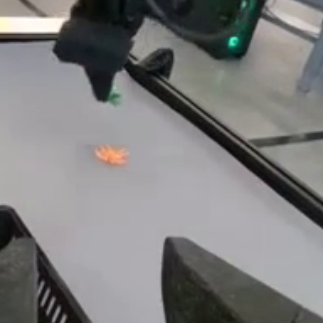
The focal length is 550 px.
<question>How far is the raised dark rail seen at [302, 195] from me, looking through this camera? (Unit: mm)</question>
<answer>546mm</answer>
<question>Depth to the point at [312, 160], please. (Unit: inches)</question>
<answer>102.8in</answer>
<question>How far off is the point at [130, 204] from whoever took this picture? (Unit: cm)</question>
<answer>48.0cm</answer>
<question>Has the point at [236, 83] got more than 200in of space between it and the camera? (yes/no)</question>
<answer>no</answer>
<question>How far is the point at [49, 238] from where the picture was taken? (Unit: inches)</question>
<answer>16.2in</answer>
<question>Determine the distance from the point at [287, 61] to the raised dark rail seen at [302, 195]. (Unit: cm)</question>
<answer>338.2cm</answer>
